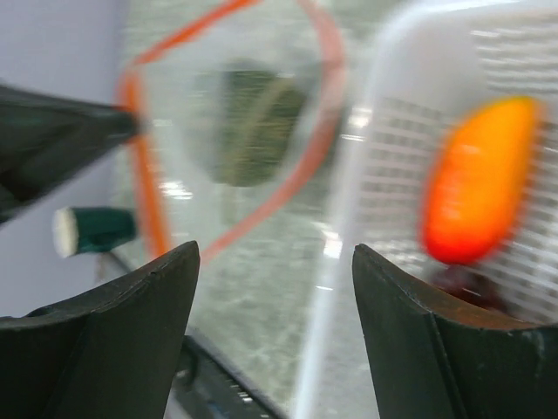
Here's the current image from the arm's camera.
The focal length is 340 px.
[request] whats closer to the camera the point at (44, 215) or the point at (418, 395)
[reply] It looks like the point at (418, 395) is nearer.
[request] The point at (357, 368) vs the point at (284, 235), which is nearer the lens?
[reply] It looks like the point at (357, 368) is nearer.
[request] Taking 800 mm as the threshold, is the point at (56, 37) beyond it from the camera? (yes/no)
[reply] No
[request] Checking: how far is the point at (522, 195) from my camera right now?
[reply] I'd say 202 mm.
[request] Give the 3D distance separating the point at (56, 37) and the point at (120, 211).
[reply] My estimate is 325 mm.
